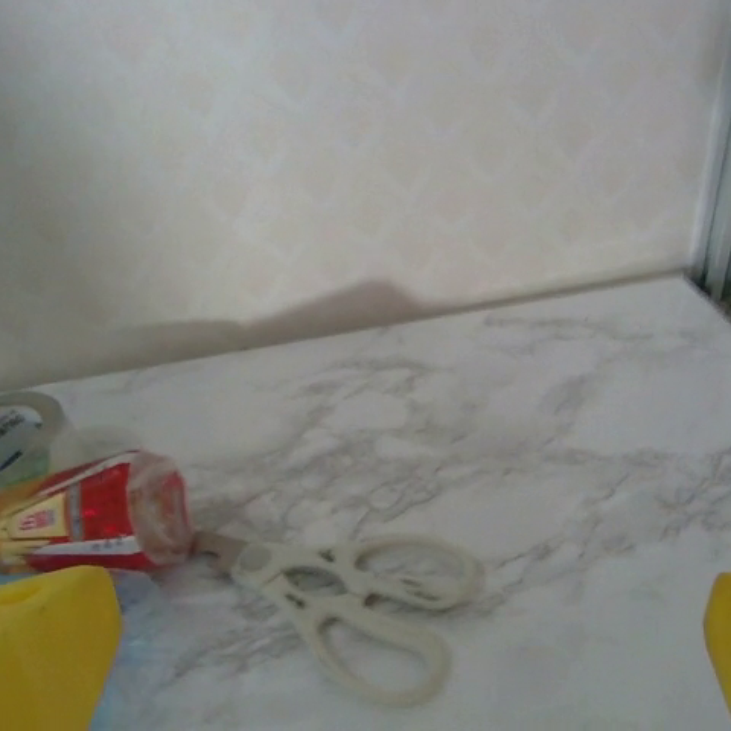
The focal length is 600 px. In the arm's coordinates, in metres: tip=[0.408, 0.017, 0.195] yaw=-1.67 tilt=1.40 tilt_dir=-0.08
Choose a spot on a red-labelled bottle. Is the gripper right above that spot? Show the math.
Red-labelled bottle: at (66, 518)
Where the gripper would land: below the image
Error right in the image ≈ -0.179 m
Error up in the image ≈ 0.135 m
Image right, in the arm's axes = (cos(yaw), sin(yaw)) = (cos(-1.67), sin(-1.67)) = (-0.099, -0.995)
Image up, in the arm's axes = (-sin(yaw), cos(yaw)) = (0.995, -0.099)
Move = error right · image right + error up · image up = -0.179 · (-0.099, -0.995) + 0.135 · (0.995, -0.099) = (0.152, 0.165) m
Goal = tip + move = (0.408, 0.017) + (0.152, 0.165) = (0.560, 0.182) m
Distance to move = √(0.152² + 0.165²) = 0.224 m
Lined up (within 0.02 m)? 0.224 ≥ 0.02, so no
